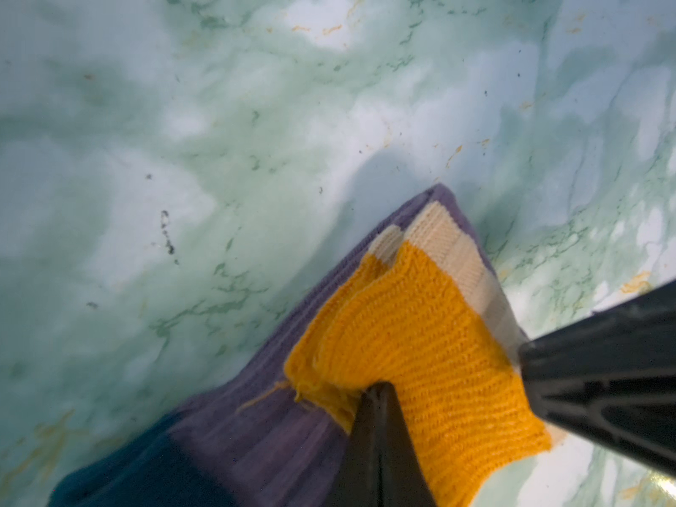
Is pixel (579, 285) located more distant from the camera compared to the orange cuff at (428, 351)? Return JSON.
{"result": true}
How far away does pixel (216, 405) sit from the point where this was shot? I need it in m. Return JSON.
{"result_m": 0.09}
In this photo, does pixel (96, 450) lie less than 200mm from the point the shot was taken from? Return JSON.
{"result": true}
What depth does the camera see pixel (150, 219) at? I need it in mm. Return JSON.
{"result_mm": 90}
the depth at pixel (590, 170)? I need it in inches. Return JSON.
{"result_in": 4}
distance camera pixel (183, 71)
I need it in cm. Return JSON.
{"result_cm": 9}
